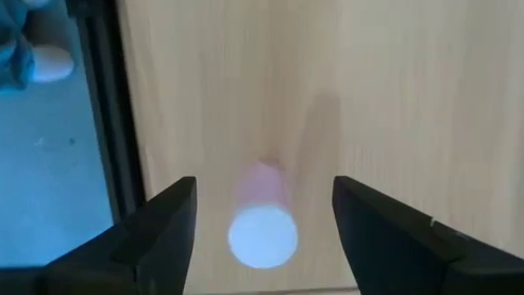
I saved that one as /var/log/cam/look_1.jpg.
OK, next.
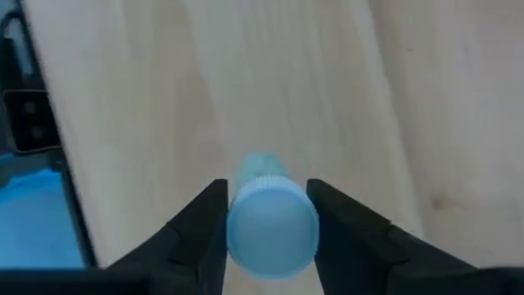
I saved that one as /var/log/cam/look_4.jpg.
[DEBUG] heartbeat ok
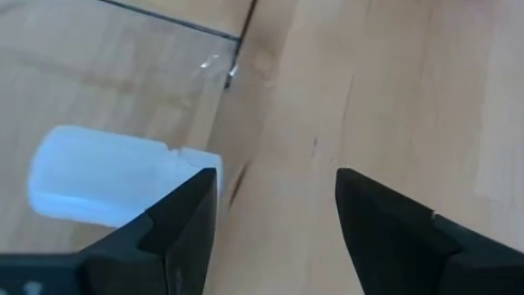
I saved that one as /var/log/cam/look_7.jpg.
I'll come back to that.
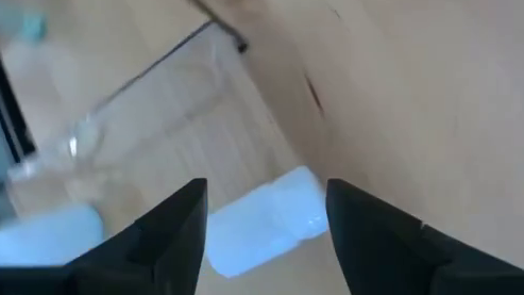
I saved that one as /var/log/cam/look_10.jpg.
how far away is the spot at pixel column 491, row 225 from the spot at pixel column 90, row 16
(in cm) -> 31.6
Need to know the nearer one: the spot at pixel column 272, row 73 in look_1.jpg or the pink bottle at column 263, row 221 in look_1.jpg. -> pink bottle at column 263, row 221 in look_1.jpg
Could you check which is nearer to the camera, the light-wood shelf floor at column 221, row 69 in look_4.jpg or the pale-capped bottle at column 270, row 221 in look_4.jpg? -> pale-capped bottle
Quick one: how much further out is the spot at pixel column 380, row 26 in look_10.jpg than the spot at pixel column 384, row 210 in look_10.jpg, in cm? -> 13.1
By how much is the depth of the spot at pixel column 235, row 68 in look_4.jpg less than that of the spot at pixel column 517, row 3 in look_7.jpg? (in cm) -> 8.1
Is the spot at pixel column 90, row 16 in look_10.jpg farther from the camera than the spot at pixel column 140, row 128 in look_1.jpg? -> yep
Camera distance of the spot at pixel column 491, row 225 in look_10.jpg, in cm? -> 20.3
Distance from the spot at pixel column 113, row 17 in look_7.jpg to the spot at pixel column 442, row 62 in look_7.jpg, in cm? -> 21.3
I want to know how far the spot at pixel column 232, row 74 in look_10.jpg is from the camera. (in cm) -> 19.3
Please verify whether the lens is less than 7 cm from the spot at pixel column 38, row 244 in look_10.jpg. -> nope
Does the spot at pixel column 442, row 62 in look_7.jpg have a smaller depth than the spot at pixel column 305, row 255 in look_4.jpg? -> nope
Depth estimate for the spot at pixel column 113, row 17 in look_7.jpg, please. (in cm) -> 15.3
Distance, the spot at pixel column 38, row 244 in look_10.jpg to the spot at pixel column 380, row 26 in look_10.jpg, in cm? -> 23.0
